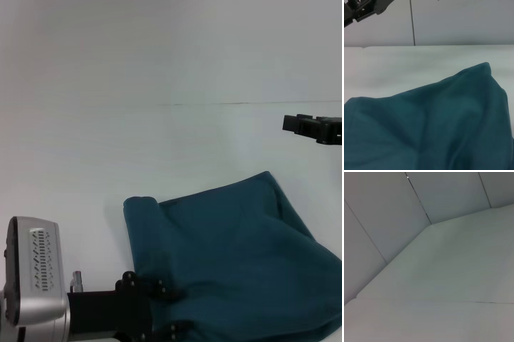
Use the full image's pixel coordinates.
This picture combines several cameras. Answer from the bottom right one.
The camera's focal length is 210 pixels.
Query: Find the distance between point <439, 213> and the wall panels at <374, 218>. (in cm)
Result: 35.7 centimeters
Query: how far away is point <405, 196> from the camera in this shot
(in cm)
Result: 112.3 centimeters
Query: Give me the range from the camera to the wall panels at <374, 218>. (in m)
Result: 0.986 meters
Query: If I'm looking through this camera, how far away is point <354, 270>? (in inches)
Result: 35.6 inches
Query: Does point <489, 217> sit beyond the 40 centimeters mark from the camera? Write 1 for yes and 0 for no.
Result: 1
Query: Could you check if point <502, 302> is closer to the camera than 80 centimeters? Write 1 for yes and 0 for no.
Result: 1
